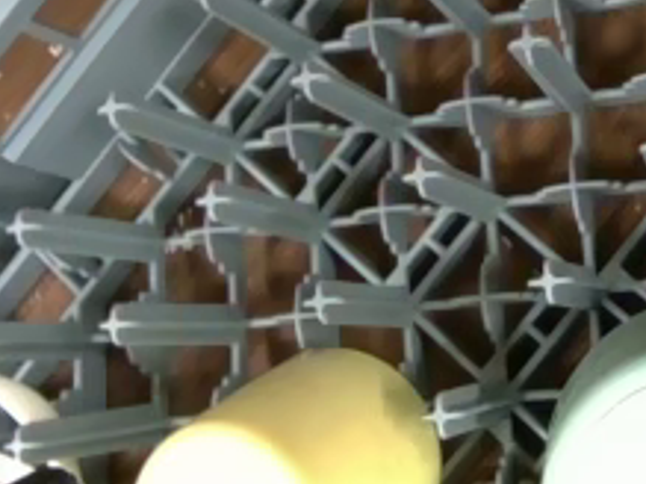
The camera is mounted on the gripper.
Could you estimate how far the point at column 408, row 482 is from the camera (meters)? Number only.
0.304
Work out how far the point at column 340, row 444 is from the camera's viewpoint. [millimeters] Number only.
290
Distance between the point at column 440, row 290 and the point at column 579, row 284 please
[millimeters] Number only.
61
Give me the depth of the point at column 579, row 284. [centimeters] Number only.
33.9
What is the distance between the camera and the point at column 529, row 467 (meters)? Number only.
0.357
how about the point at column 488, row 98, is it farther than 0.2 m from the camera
Yes
